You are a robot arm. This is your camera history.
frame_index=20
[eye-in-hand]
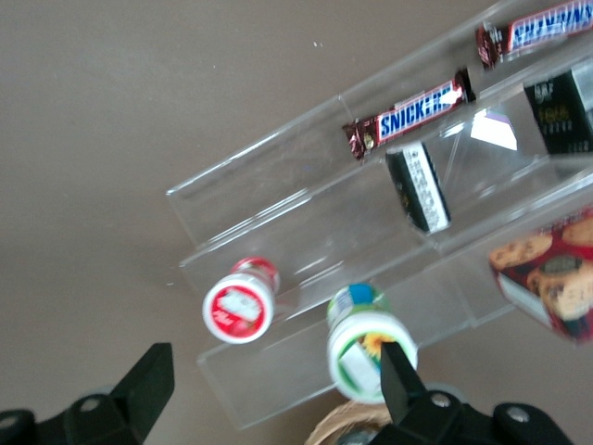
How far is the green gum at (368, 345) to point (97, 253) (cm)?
39.4 centimeters
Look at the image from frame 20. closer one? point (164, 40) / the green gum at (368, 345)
The green gum at (368, 345)
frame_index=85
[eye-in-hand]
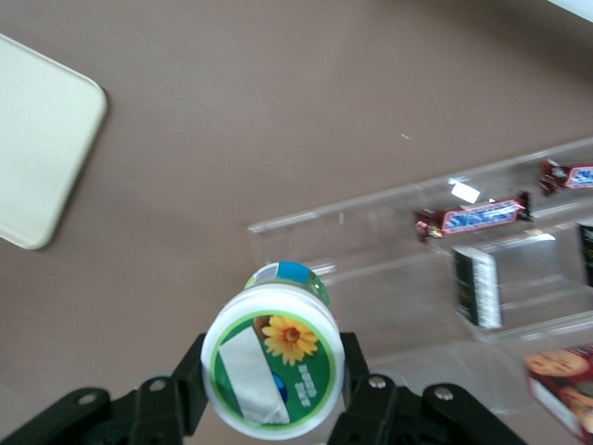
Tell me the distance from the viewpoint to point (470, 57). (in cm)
47.6 centimeters
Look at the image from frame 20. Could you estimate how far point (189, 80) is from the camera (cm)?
42.7 centimeters
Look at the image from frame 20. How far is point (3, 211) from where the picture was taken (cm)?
46.1 centimeters
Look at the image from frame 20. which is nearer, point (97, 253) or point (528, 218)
Point (528, 218)
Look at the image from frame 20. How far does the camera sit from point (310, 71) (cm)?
41.9 centimeters
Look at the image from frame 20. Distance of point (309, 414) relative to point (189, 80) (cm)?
45.9 centimeters
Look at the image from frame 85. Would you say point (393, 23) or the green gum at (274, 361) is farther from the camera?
Point (393, 23)
